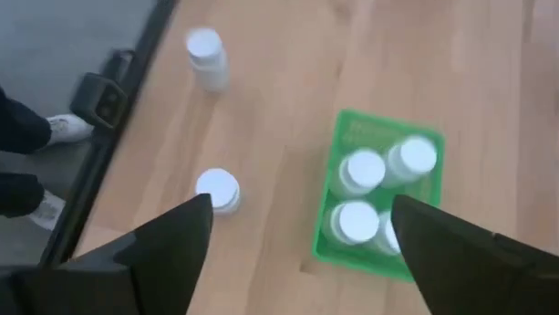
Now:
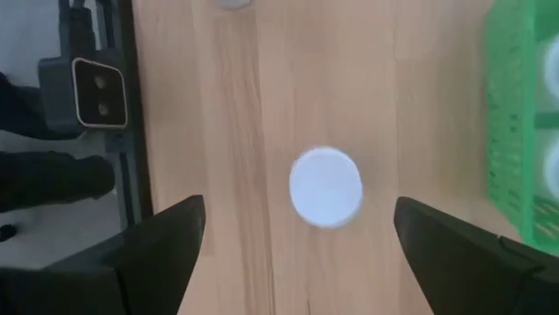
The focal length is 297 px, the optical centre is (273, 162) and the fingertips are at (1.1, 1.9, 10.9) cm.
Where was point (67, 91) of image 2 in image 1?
[95, 93]
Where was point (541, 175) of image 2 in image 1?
[328, 221]
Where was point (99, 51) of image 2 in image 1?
[119, 82]
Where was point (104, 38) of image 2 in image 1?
[126, 77]
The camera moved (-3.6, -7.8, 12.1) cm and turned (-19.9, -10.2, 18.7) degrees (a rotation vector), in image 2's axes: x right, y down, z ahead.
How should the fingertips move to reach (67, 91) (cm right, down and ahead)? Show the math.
In image 1: (95, 93)
Lens distortion: small
Corrected for the turn = (95, 93) rotated by (19.9, 10.2, -18.7) degrees = (116, 43)
Shift in x = 116 − 67 = 49 px
Pixels from centre = 116 − 273 = -157 px
Depth = (focal length × move right − pixels from centre × move ahead) ÷ shift = (297 × (-3.6) − (-157) × 12.1) ÷ 49 = (-1069.2 − (-1899.7)) ÷ 49 = 830.5 ÷ 49 = 16.9 cm
Right of the camera = (x − centre x) × depth ÷ focal length = (67 − 273) × 16.9 ÷ 297 = -11.7 cm
Down from the camera = (y − centre y) × depth ÷ focal length = (91 − 162) × 16.9 ÷ 297 = -4.0 cm
From the fingertips = (right, down, depth) − fingertips = (-11.7, -4.0, 16.9) − (1.1, 1.9, 10.9) = (-12.8, -5.9, 6.0) cm
Would the fingertips close on that exact spot? no
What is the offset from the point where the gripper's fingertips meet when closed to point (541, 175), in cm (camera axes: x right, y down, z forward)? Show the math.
In image 1: (328, 221)
Lens distortion: small
Corrected for the turn = (328, 221) rotated by (19.9, 10.2, -18.7) degrees = (385, 88)
Shift in x = 385 − 541 = -156 px
Pixels from centre = 385 − 273 = 112 px
Depth = (focal length × move right − pixels from centre × move ahead) ÷ shift = (297 × (-3.6) − 112 × 12.1) ÷ (-156) = (-1069.2 − 1355.2) ÷ (-156) = -2424.4 ÷ (-156) = 15.5 cm
Right of the camera ≈ 14.2 cm
Down from the camera ≈ 0.7 cm
From the fingertips = (right, down, depth) − fingertips = (14.2, 0.7, 15.5) − (1.1, 1.9, 10.9) = (13.1, -1.2, 4.6) cm
Would the fingertips close on that exact spot? no
